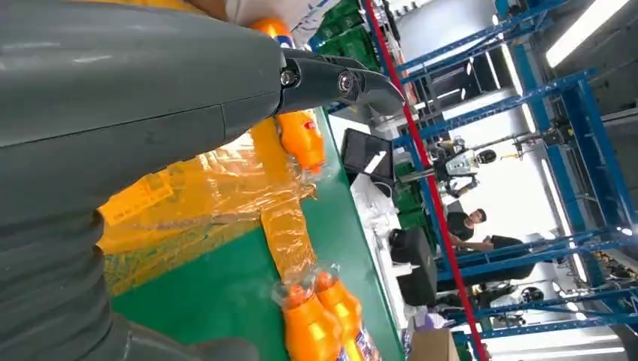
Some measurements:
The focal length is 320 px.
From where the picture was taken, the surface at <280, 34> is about 54.7 cm away.
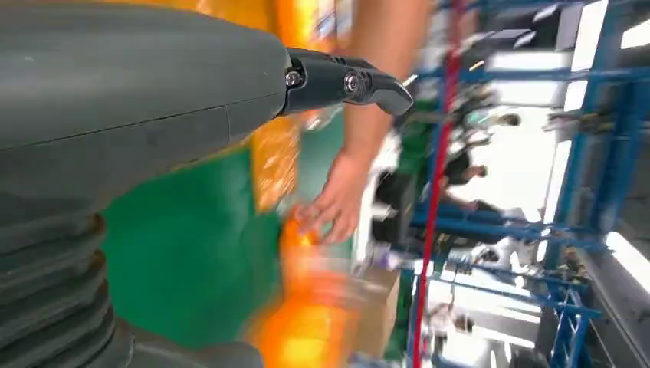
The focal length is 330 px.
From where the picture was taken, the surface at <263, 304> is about 54.9 cm away.
